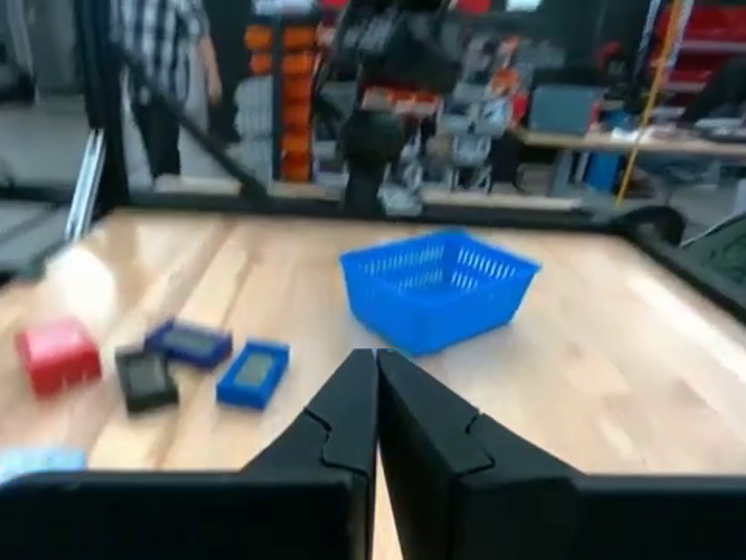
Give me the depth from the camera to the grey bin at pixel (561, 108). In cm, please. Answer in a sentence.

The grey bin at pixel (561, 108) has a depth from the camera of 193.1 cm.

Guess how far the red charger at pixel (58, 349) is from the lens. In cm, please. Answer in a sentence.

The camera sees the red charger at pixel (58, 349) at a depth of 35.3 cm.

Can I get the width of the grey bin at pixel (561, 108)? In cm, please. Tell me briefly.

The grey bin at pixel (561, 108) is roughly 23.3 cm across.

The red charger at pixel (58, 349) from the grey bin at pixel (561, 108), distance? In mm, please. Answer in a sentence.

The distance from the red charger at pixel (58, 349) to the grey bin at pixel (561, 108) is 2052 mm.

